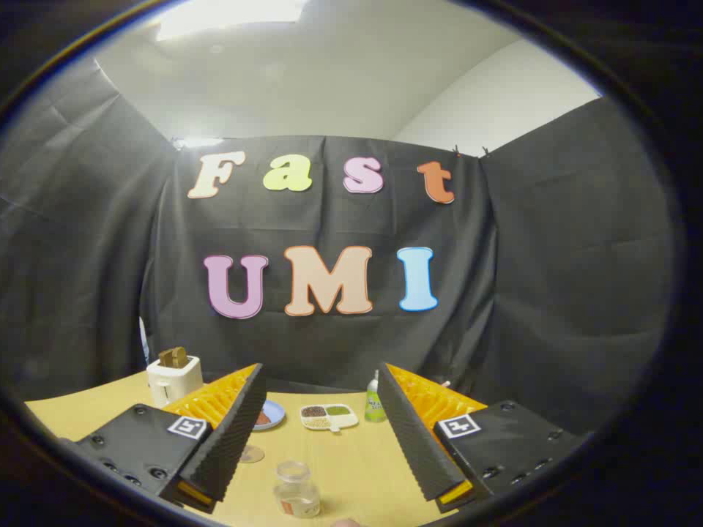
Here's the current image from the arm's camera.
What's the range from the camera to pixel (309, 371) in inches? Leave out the unit.
=> 33.8
What's the distance from my viewpoint to pixel (146, 207) in inches? Leave out the unit.
=> 34.1
Is pixel (408, 311) in excess of 16 inches from the lens? Reply YES or NO.
=> YES
What is the direct line distance between pixel (427, 250) and pixel (408, 311) in inches? Leave out the unit.
=> 11.8
How far into the scene is pixel (363, 327), counting from the camera in inches? Leave out the unit.
=> 35.4
Could you check if pixel (507, 310) is closer to the camera than 57 inches? Reply YES or NO.
=> YES
